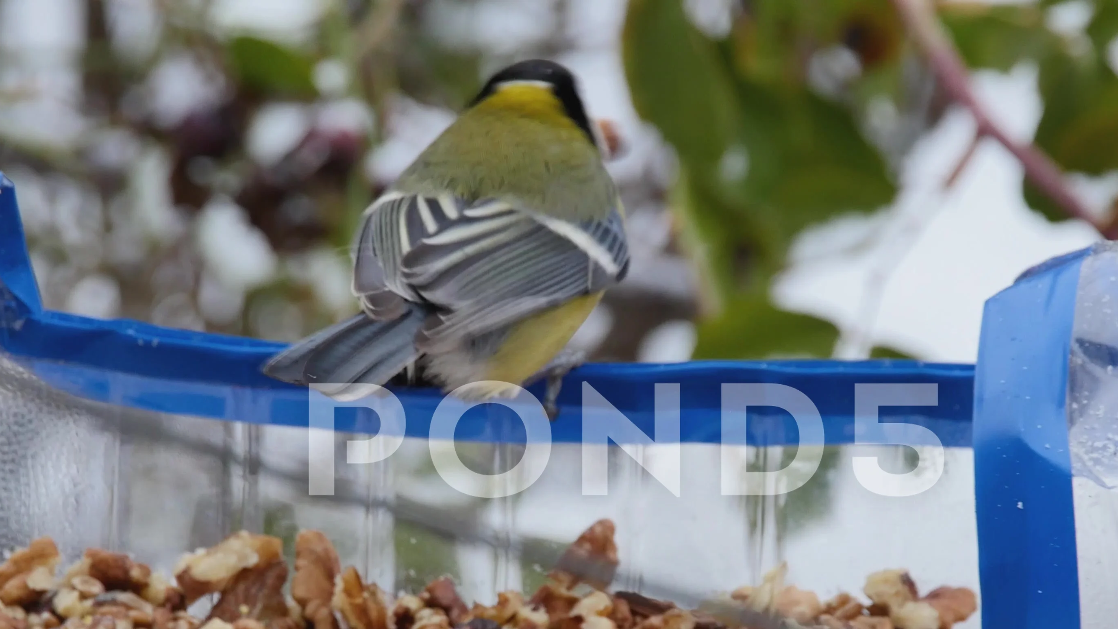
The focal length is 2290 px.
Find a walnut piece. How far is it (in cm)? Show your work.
Pixel: (225, 563)
Opposite edges: (177, 583), (278, 539)
Apparent size = √((278 − 177)² + (583 − 539)²) = 110 px
Actual size ≈ 2.4 cm
Depth = focal length × actual size ÷ apparent size = 2290 × 2.4 ÷ 110 = 50.0 cm
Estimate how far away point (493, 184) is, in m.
0.573
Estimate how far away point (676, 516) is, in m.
0.513
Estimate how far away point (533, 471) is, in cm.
52.7
